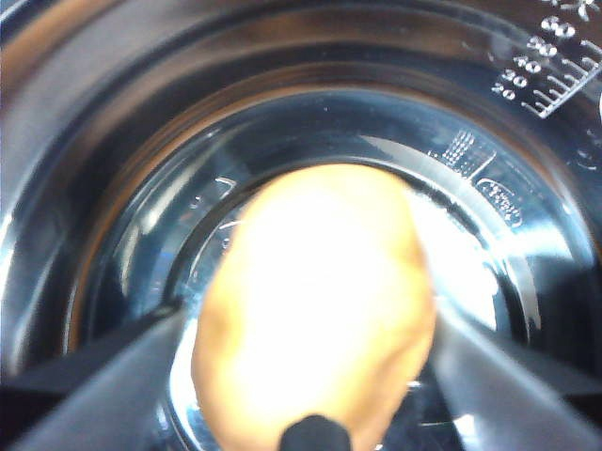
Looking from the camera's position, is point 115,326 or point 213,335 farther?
point 115,326

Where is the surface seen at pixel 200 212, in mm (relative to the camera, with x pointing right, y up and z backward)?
(-41, 4, -163)

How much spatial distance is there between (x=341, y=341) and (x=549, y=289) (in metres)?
0.100

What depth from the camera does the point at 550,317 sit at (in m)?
0.150

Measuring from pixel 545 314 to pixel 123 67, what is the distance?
0.518 feet

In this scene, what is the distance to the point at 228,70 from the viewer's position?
0.126 m

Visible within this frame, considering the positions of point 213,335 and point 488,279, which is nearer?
point 213,335

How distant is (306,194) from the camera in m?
0.099

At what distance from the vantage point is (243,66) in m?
0.125

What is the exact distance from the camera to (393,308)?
0.291 feet

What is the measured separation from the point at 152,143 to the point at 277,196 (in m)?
0.064

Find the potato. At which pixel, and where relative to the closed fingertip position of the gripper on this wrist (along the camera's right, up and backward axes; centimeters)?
(315, 301), offset (0.2, 1.0, 4.6)

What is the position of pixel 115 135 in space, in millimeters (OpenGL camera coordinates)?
(-60, 28, -132)

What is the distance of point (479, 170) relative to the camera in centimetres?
14.6

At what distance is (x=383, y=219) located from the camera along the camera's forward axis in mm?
97

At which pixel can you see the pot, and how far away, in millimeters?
[86, 141], 128 millimeters

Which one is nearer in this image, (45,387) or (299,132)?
(45,387)

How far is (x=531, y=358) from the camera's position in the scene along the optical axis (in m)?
0.079

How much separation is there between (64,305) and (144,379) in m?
0.077
